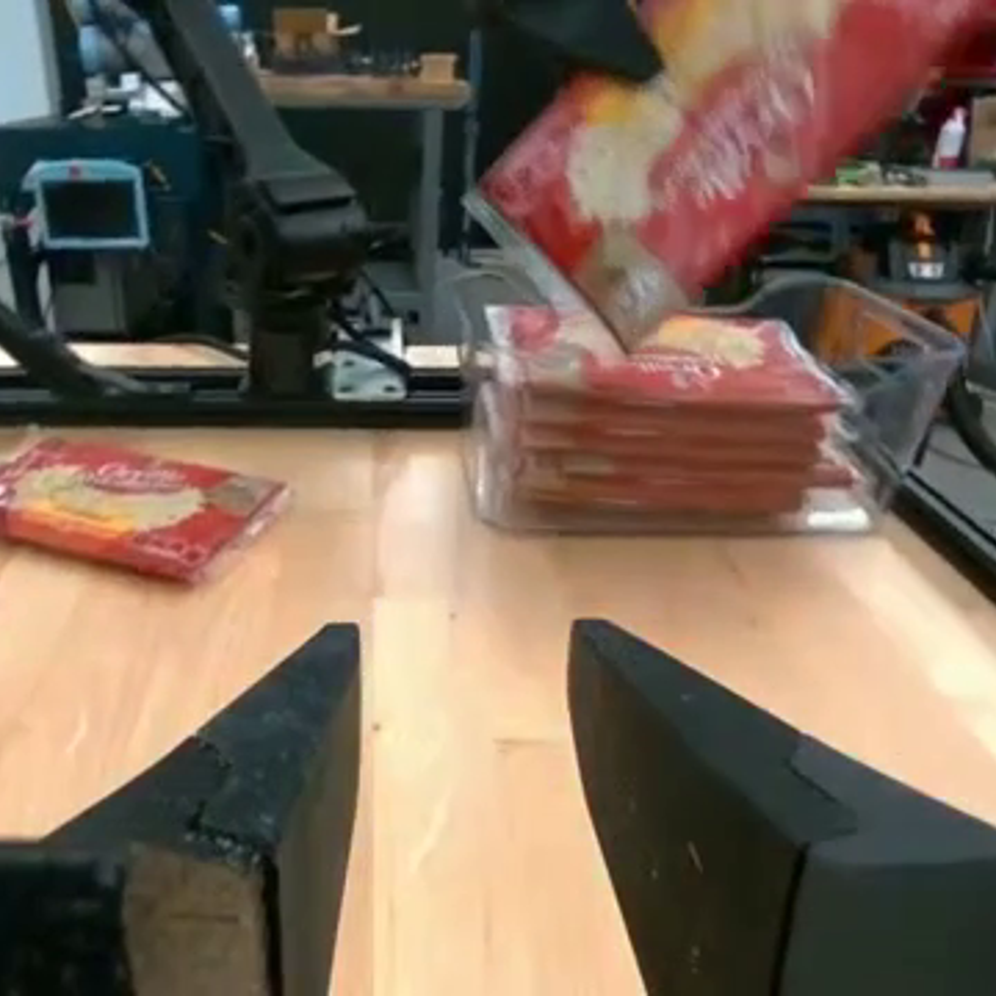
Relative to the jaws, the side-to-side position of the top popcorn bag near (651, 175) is 9 cm right.
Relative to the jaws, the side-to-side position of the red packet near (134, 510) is 14 cm left.
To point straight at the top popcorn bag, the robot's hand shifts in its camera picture up.
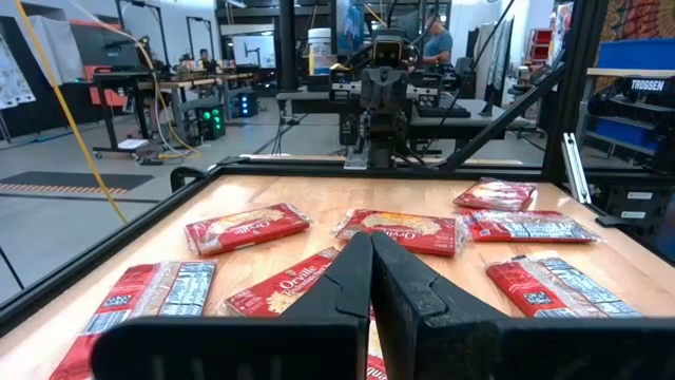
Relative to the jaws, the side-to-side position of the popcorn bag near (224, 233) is 17 cm left.
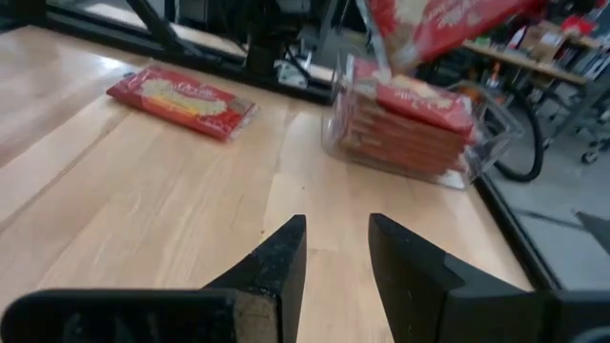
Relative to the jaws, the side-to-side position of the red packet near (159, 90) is 20 cm left.
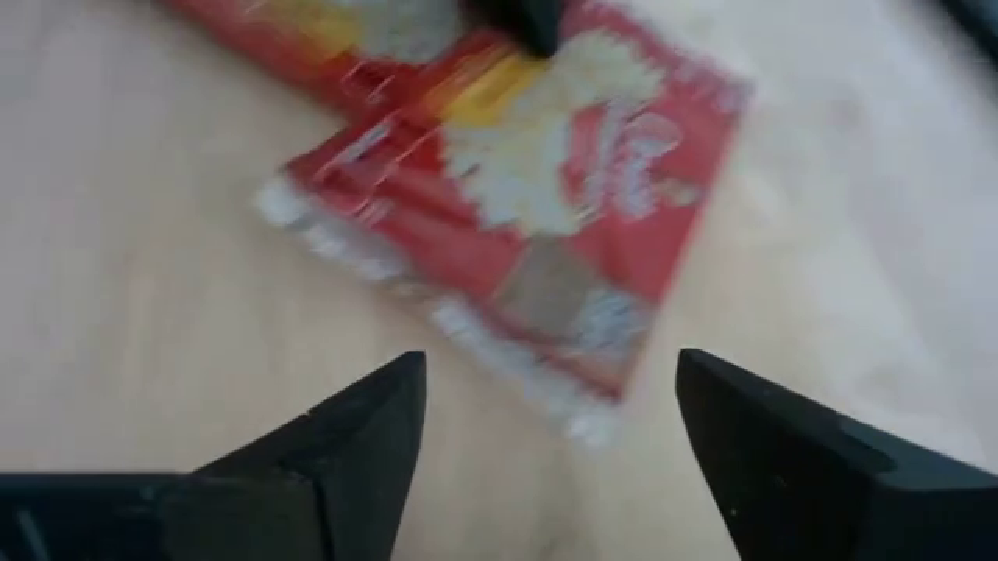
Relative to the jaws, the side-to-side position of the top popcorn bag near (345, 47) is 6 cm left.
